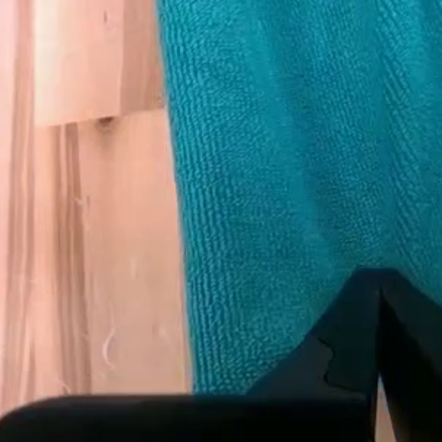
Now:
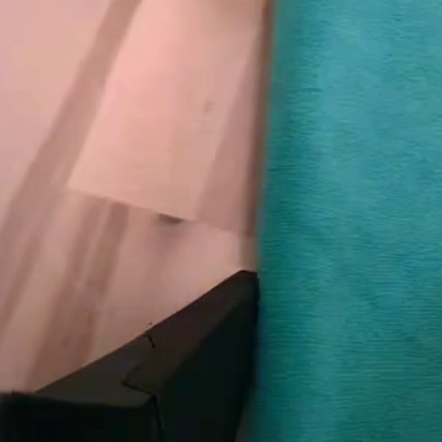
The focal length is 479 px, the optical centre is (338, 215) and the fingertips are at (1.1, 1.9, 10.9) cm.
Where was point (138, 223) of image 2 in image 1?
[85, 132]
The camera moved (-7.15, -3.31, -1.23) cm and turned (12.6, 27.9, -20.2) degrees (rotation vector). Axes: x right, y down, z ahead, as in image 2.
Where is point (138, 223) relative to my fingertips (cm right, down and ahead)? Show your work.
Match in image 1: (85, 132)
Lens distortion: small
Corrected for the turn = (85, 132) rotated by (-12.6, -27.9, 20.2) degrees = (-271, 50)
Disparity in x = -271 - 138 = -409 px
Pixels from centre = -271 - 338 = -609 px
Depth = (focal length * move right - pixels from centre * move ahead) / disparity = (479 * (-7.15) - (-609) * (-1.23)) / (-409) = (-3424.85 - 749.07) / (-409) = -4173.92 / (-409) = 10.2 cm
Right of the camera = (x - centre x) * depth / focal length = (138 - 338) * 10.2 / 479 = -4.3 cm
Down from the camera = (y - centre y) * depth / focal length = (223 - 215) * 10.2 / 479 = 0.2 cm
Offset = (right, down, depth) - fingertips = (-4.3, 0.2, 10.2) - (1.1, 1.9, 10.9) = (-5.4, -1.7, -0.7) cm
Between the fingers? no
